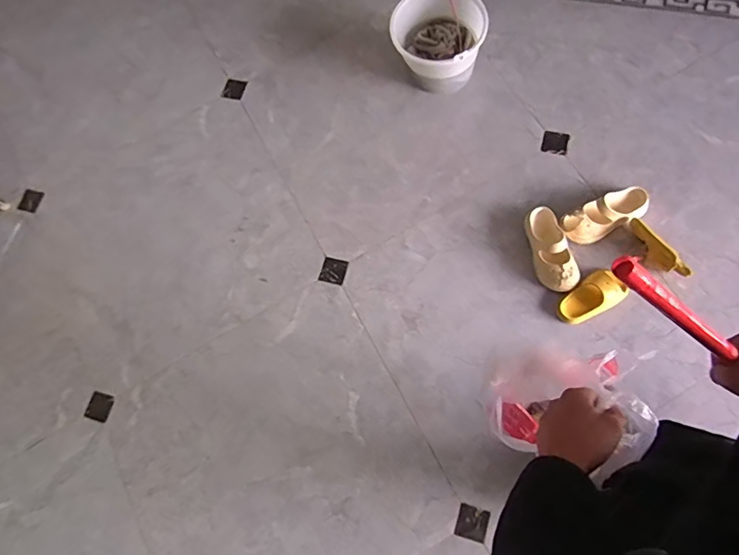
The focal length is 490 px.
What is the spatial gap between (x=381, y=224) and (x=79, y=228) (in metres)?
1.079

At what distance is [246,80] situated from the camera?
6.034 feet

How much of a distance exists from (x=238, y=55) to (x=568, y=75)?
1.188 m

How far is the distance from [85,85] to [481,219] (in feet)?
5.431

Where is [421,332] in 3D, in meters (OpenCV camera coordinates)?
(0.156, 0.164, 1.459)

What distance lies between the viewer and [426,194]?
1602 mm

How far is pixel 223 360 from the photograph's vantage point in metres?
1.566

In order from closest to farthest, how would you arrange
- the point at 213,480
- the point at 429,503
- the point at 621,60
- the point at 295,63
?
1. the point at 429,503
2. the point at 213,480
3. the point at 621,60
4. the point at 295,63

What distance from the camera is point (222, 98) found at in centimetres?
185.3

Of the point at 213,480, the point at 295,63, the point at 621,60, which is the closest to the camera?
the point at 213,480

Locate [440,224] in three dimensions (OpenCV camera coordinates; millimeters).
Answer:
(230, -168, 1566)

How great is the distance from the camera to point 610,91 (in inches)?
62.77

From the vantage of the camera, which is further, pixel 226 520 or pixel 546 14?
pixel 546 14

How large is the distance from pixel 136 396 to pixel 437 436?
91.9 centimetres

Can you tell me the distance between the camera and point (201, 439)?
148.2 centimetres

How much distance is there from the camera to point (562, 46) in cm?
165.8

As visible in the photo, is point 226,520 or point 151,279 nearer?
point 226,520

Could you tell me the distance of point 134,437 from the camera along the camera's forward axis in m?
1.529

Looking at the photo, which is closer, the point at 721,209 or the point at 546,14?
the point at 721,209

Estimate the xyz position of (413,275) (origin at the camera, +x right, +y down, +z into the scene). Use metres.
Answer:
(0.140, -0.005, 1.517)

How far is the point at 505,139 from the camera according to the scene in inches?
62.45

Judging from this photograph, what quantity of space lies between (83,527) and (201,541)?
363 mm

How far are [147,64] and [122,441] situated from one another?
4.605ft
